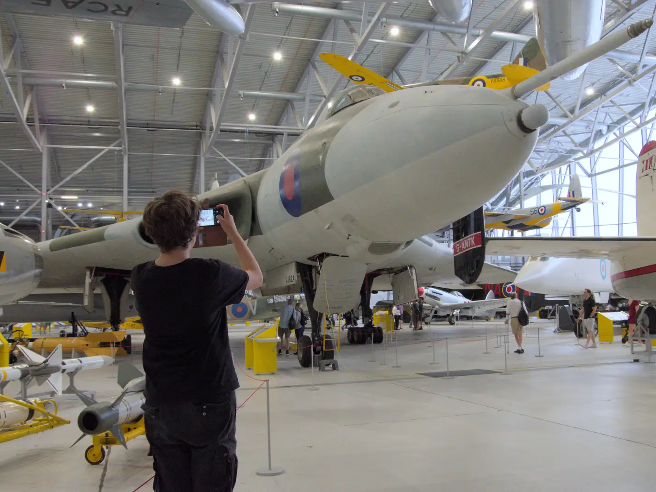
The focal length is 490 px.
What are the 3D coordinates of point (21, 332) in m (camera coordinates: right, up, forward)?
(-8.44, -2.39, 13.30)

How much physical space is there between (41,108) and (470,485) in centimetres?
2156

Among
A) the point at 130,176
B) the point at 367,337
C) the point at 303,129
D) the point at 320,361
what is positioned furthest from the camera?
the point at 130,176

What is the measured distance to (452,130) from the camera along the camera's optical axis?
3.94 m

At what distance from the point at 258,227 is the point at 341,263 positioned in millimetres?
1283

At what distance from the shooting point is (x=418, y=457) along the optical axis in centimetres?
331

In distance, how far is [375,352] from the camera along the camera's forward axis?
447 inches

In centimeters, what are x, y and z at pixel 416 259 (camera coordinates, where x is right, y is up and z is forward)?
(184, -28, 1019)

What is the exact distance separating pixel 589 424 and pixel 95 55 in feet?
58.6

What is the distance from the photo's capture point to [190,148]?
22.7m

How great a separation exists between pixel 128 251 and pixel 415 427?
257 inches

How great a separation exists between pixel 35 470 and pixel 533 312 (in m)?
36.9

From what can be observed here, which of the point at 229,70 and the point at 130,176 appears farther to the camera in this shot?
the point at 130,176

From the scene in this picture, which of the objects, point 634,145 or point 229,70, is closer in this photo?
point 229,70

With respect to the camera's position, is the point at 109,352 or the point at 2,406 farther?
the point at 109,352

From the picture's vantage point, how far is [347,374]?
752 centimetres

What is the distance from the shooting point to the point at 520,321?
34.6 feet

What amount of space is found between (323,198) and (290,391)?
8.26 ft

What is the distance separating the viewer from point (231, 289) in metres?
1.78

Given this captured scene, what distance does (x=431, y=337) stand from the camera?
15.2 metres

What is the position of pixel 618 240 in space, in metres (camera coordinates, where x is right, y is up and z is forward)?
(4.82, 0.10, 8.13)

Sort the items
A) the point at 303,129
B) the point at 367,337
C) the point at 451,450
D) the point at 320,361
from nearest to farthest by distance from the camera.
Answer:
the point at 451,450, the point at 320,361, the point at 367,337, the point at 303,129

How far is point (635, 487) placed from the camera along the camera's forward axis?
8.86 ft
